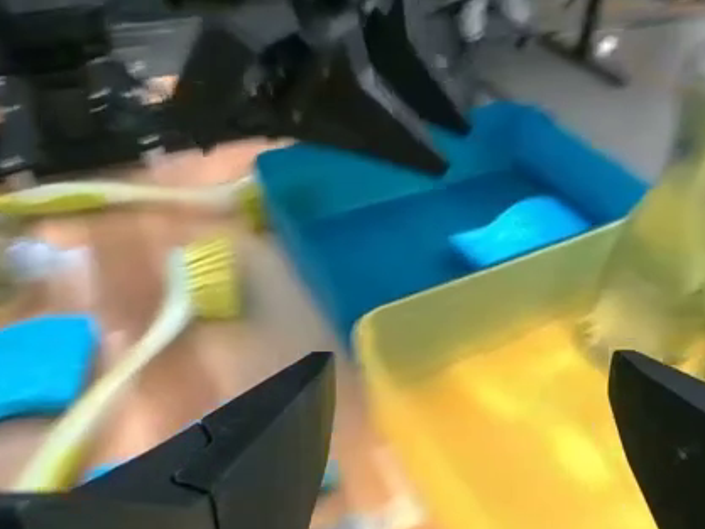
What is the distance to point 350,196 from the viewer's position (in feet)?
1.535

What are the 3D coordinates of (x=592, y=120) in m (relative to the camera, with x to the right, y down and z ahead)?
(1.075, -0.647, 2.341)

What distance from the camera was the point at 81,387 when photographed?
13.39 inches

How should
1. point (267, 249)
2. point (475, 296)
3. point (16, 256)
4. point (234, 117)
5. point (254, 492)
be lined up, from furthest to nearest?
point (267, 249)
point (16, 256)
point (475, 296)
point (234, 117)
point (254, 492)

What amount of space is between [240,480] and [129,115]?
0.536 metres

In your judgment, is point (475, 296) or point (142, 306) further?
point (142, 306)

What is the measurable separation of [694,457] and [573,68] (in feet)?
10.211

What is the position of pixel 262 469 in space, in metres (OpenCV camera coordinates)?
(-0.011, 0.026, 0.072)

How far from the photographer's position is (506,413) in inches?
12.46

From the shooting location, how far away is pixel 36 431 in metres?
0.319

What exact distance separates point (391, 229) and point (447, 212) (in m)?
0.055

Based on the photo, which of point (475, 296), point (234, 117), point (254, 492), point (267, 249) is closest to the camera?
point (254, 492)

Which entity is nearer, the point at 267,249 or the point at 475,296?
the point at 475,296

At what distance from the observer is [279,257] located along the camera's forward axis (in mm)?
426

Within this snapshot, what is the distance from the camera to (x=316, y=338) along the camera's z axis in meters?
0.365

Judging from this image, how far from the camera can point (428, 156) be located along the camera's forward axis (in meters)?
0.228

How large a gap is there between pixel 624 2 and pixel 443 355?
4.126 m

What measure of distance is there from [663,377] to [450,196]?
41.1cm

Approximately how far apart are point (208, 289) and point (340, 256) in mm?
106

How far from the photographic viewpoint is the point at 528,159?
1.633 ft

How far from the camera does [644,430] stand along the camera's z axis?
0.085 metres

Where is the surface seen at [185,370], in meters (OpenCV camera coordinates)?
(-0.100, 0.065, 0.348)
